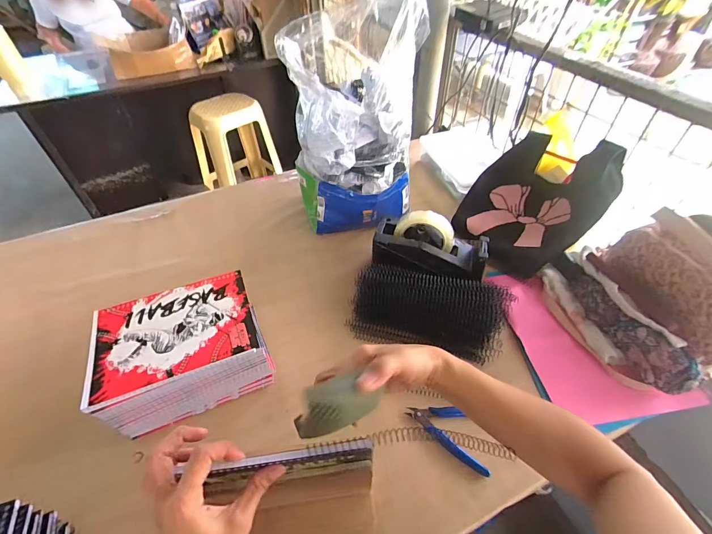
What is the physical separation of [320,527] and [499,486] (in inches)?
9.48

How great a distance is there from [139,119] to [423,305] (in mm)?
2546

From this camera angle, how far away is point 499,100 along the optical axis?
90.3 centimetres

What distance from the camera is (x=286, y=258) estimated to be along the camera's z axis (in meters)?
0.766

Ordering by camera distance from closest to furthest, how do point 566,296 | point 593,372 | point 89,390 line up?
point 89,390, point 593,372, point 566,296

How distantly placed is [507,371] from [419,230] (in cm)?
27.8

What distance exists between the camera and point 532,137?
75.1cm

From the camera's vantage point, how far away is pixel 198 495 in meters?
0.297

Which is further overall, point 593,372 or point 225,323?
point 593,372

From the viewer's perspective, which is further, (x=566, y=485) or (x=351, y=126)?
(x=351, y=126)

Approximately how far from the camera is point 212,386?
0.491m

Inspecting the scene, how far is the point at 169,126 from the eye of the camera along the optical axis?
2438 millimetres

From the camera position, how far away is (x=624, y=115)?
2.091 ft

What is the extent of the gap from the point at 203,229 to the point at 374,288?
1.506ft

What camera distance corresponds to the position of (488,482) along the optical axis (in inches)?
18.20

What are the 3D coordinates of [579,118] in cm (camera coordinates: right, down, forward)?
(46.6, -31.0, 72.6)

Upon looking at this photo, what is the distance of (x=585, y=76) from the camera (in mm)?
701

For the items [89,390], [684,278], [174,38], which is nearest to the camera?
[89,390]

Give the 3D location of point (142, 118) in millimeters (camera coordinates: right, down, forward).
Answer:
(-1434, -996, 2337)

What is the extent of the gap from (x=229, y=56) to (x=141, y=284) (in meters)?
1.909

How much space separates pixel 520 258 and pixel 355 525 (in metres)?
0.567

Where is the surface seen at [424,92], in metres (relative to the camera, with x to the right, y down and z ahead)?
(0.207, -0.529, 1.053)

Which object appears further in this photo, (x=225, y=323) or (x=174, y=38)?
(x=174, y=38)
